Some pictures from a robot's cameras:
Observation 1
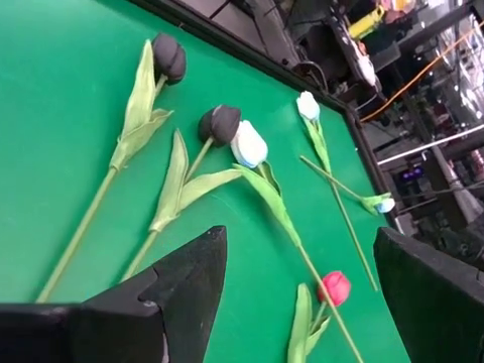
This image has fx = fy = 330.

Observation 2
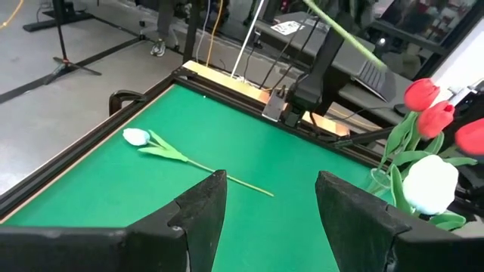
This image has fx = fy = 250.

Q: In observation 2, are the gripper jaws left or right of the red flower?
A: Left.
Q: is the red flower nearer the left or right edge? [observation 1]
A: Right.
